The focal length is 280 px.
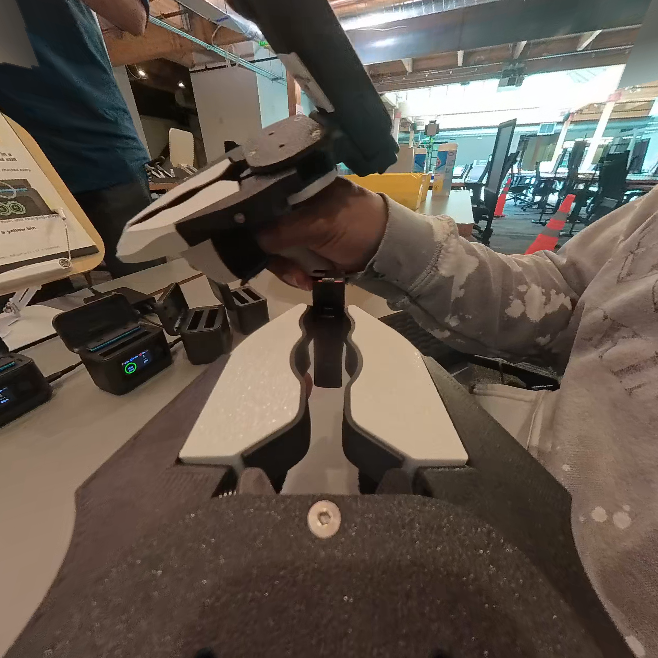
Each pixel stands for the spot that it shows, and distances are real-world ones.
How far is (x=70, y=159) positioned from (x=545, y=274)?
3.008 ft

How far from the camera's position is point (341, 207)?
0.594 ft

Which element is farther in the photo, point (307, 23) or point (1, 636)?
point (1, 636)

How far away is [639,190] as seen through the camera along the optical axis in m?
2.408

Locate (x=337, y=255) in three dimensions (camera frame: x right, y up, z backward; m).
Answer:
(0.006, 0.052, -0.198)

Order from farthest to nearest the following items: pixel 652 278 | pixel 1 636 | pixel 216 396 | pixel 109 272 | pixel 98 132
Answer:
pixel 109 272 → pixel 98 132 → pixel 652 278 → pixel 1 636 → pixel 216 396

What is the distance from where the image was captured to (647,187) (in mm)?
2367

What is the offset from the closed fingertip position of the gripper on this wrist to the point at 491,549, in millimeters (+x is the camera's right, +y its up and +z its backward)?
(28, -46, 98)

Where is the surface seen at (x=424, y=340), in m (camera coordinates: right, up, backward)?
(0.126, -0.015, -0.366)

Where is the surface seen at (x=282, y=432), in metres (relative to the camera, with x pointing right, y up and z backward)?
(-0.012, -0.026, -0.068)

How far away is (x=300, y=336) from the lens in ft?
0.339

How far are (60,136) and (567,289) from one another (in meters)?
0.938

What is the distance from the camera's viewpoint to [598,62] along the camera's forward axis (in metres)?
4.481

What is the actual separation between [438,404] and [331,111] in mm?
158

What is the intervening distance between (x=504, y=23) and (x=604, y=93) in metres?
2.718

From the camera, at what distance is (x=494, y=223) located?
4497mm

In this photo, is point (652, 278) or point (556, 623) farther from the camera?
point (652, 278)

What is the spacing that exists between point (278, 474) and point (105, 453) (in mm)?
263

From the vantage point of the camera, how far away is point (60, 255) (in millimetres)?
397

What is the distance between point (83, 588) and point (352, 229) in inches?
7.37

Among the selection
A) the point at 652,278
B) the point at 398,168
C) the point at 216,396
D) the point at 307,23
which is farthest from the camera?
the point at 398,168

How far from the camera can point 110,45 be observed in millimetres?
4633

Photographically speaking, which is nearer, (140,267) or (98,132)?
(98,132)

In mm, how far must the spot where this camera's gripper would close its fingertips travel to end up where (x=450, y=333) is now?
161

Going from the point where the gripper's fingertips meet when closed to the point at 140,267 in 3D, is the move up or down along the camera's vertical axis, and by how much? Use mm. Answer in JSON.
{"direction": "up", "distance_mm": 180}

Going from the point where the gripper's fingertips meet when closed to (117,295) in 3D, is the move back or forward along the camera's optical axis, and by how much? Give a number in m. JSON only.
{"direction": "forward", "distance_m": 0.191}

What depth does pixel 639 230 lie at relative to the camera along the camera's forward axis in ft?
0.681
